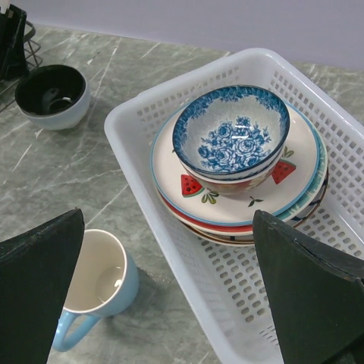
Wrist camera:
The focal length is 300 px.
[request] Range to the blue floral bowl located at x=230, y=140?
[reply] 349 mm.
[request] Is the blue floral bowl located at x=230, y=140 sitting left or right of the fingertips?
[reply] Right.
